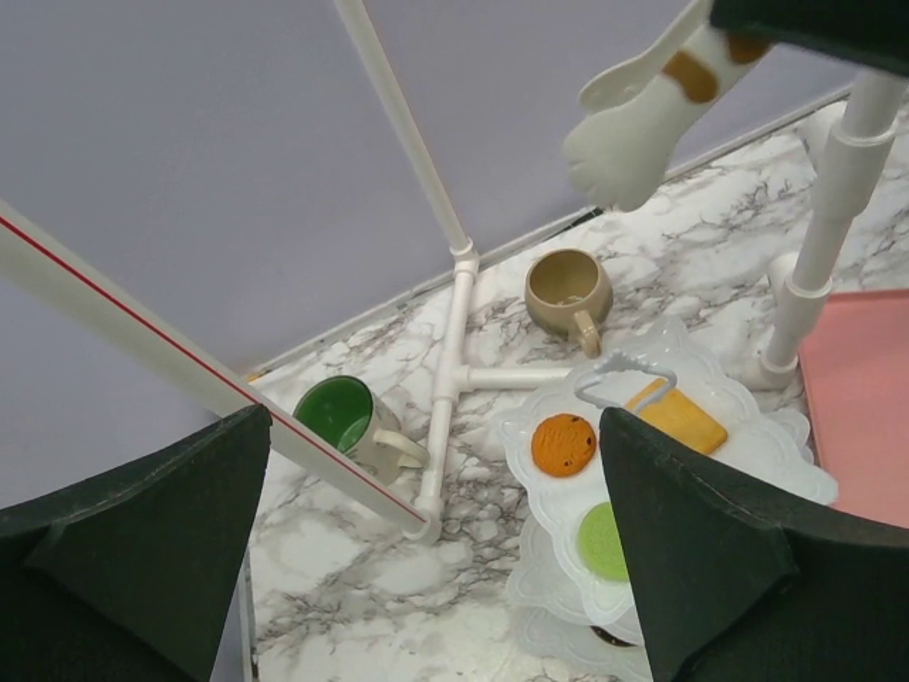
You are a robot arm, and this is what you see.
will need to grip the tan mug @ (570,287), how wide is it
9.7 centimetres.
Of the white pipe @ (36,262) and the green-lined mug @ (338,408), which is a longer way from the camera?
The green-lined mug.
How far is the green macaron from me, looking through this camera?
31.9 centimetres.
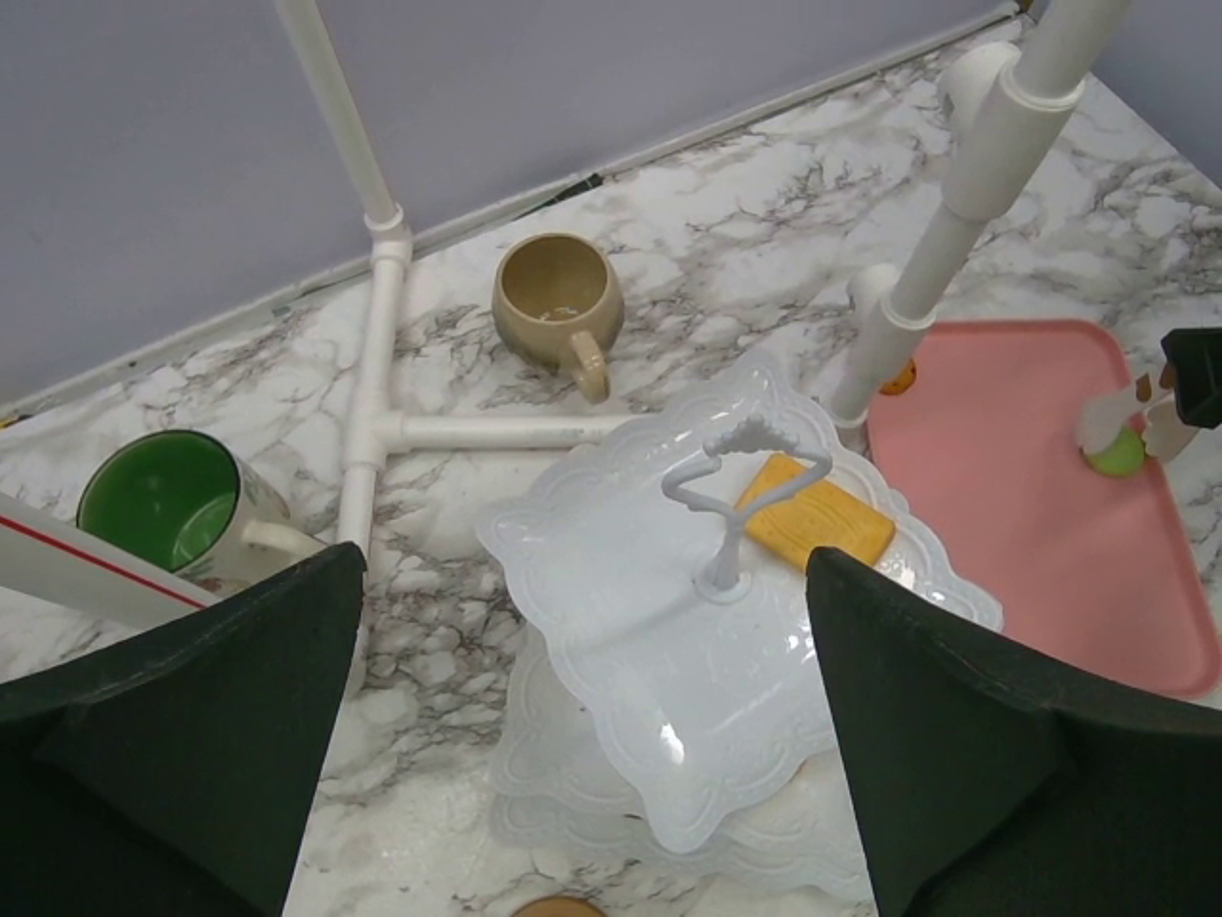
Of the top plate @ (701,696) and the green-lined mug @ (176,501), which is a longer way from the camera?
The green-lined mug.
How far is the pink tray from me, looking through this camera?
55.1 centimetres.
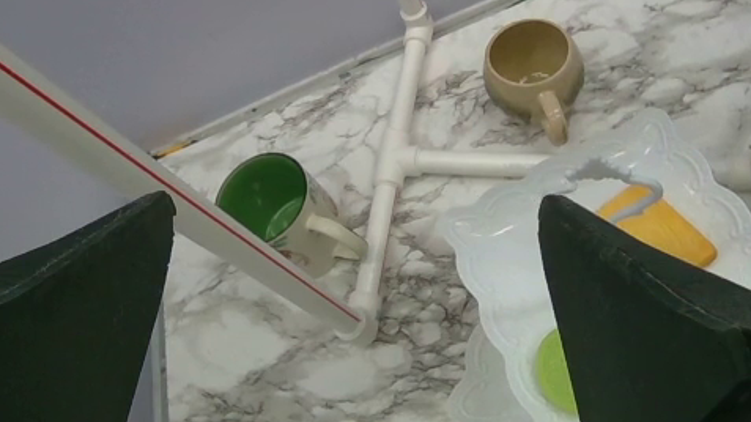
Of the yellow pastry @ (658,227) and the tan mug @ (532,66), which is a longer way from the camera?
The tan mug.
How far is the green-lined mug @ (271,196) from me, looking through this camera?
65.8 centimetres.
